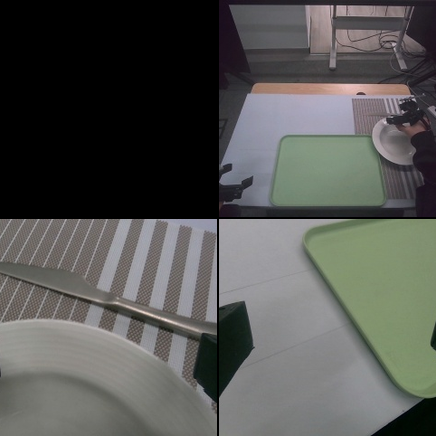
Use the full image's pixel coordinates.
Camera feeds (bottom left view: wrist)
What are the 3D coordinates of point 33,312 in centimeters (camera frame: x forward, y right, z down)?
(15.1, -6.0, -1.2)

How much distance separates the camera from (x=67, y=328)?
11.3cm

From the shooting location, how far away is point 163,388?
114mm

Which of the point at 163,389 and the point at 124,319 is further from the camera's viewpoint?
the point at 124,319

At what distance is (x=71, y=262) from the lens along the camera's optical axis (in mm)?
173

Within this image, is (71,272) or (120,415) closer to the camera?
(120,415)

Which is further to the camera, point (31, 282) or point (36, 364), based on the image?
point (31, 282)

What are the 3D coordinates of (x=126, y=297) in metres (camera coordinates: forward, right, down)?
(0.168, 0.014, -0.025)

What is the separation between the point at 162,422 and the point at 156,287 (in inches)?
4.24

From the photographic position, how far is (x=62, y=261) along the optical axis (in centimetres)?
17.2

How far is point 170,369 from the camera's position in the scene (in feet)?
0.38

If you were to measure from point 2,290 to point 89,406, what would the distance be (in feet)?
0.38

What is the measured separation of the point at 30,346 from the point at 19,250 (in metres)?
0.11

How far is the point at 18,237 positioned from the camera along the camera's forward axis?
0.17 metres

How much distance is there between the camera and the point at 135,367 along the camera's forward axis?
11.4 centimetres

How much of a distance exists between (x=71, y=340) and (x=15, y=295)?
78 mm

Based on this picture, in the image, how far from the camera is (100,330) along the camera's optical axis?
0.377ft
